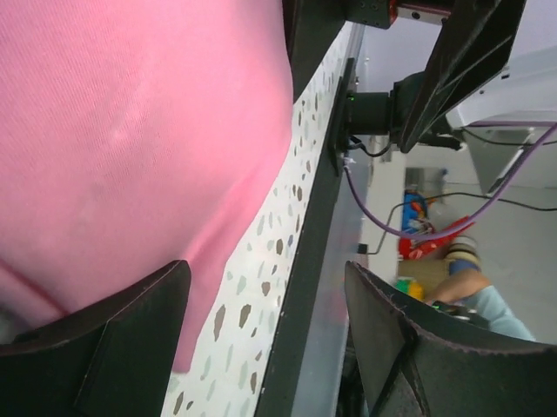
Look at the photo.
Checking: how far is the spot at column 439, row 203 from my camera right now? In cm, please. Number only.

259.4

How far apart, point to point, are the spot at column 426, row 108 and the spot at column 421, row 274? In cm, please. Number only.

243.7

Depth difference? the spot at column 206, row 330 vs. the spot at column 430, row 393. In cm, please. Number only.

12.2

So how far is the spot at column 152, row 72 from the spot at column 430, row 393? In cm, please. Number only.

12.8

